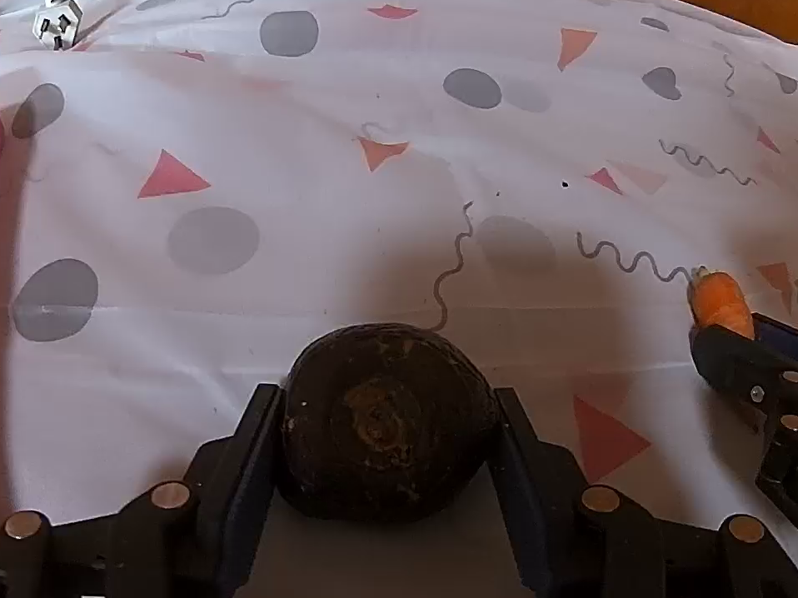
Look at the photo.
<question>If you cut out the dark round fruit at pixel column 389, row 421 and the carrot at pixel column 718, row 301 and pasted them in a row keeping their left-to-right order, which would be leftmost, the carrot or the dark round fruit at pixel column 389, row 421?</question>
<answer>the dark round fruit</answer>
<question>Nudge the carrot a little rightward in the picture: are the dark round fruit at pixel column 389, row 421 and the carrot then further apart or closer together?</question>
<answer>further apart</answer>
<question>Raising the minimum range of a depth filter until one of the carrot or the dark round fruit at pixel column 389, row 421 is dropped, which goes first?</question>
<answer>the dark round fruit</answer>
<question>Suppose a depth sensor's output is colored so far things are bright and near things are dark. Which of the dark round fruit at pixel column 389, row 421 or the carrot shows up darker?</question>
<answer>the dark round fruit</answer>
